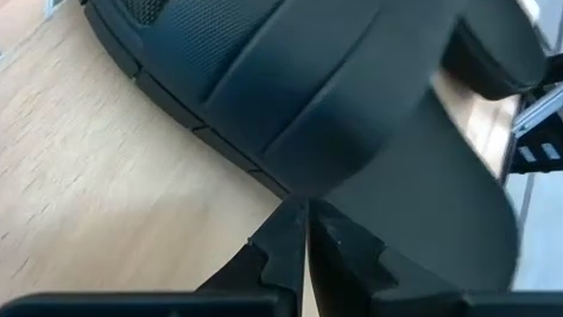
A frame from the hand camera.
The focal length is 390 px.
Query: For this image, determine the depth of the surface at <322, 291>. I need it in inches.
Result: About 3.4 inches
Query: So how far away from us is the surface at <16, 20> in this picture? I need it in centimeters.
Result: About 22.5 centimeters
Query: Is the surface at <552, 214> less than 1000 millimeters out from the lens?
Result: No
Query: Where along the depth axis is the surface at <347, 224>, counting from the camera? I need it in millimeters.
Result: About 86 millimeters
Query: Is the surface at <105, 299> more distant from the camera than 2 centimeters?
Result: Yes
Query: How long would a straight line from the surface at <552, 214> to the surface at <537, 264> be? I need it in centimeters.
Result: About 36.5 centimeters
